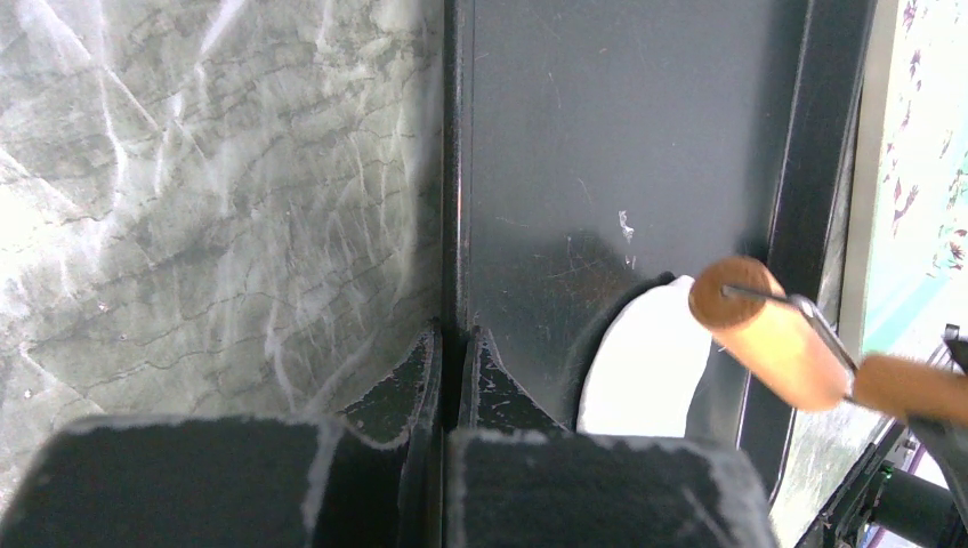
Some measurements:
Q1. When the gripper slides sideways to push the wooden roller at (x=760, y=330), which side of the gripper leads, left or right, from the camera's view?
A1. right

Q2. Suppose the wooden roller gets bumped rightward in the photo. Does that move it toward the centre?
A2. no

